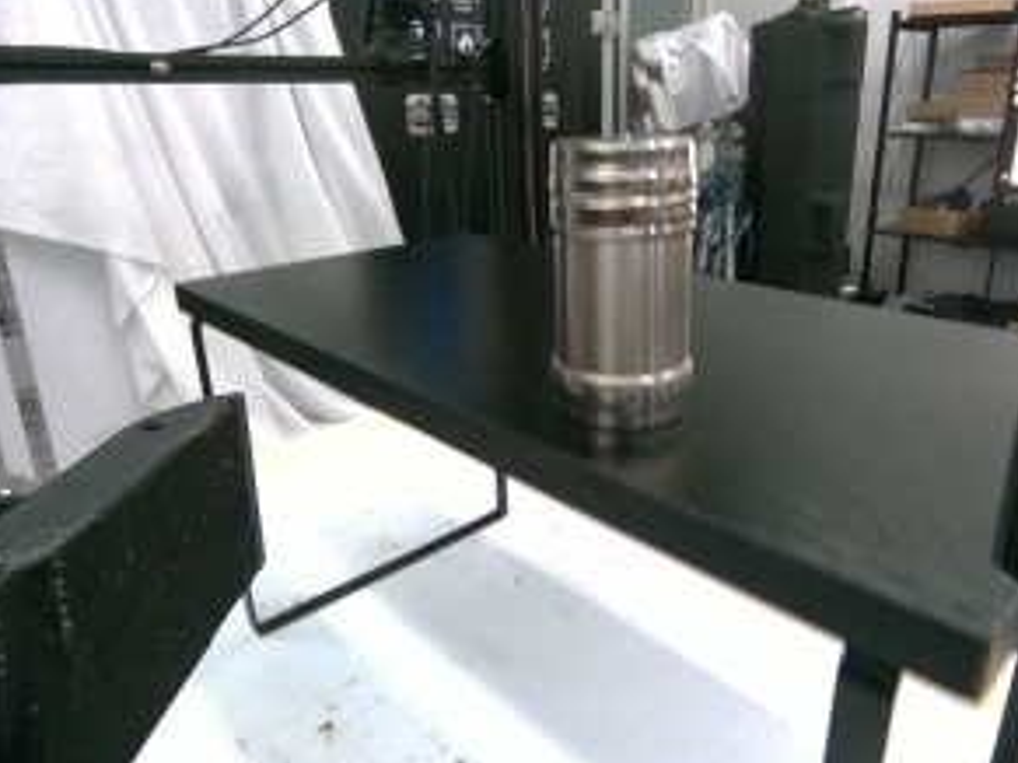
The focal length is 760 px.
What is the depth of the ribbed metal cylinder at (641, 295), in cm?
21.1
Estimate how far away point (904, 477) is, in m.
0.190
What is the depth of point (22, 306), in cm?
164.7
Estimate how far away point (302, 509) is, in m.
0.603
